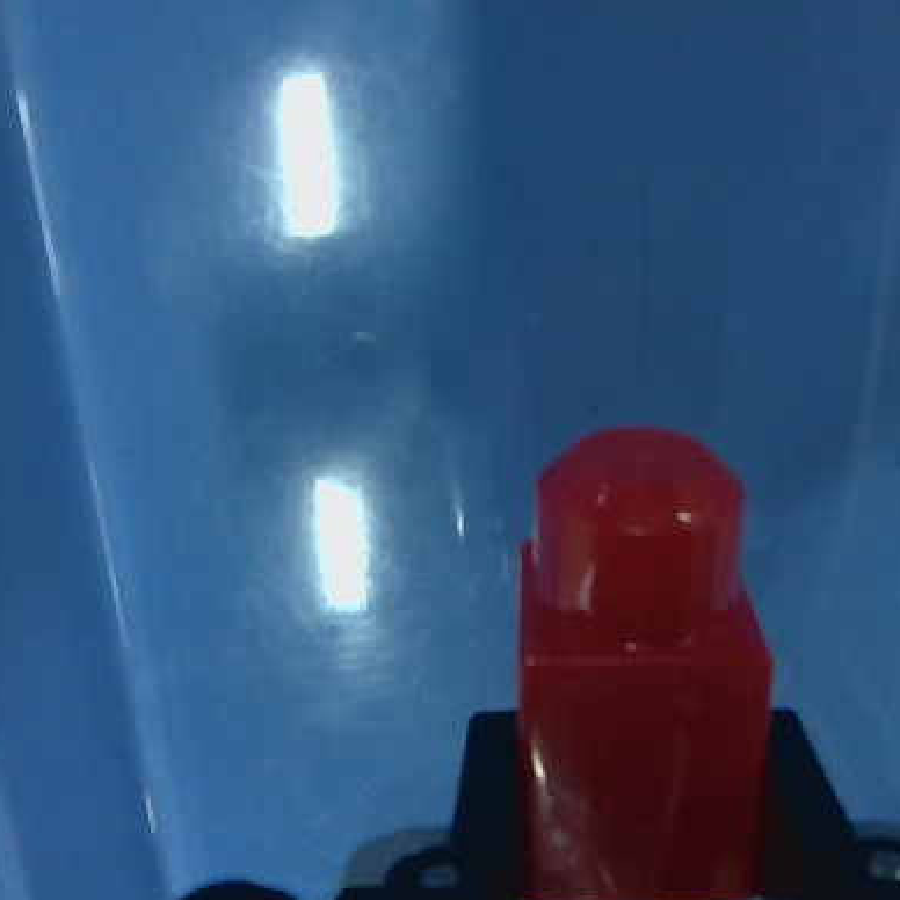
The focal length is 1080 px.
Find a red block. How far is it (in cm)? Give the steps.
Location: (643, 724)
Edge pixels: (523, 668), (771, 668)
Size in the image = 771 - 523 = 248 px
Physical size ≈ 3.0 cm
Distance from the camera = focal length × physical size / size in the image = 1080 × 3.0 / 248 = 13.1 cm
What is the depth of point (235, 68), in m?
0.14
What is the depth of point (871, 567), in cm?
18.5
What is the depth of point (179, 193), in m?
0.15
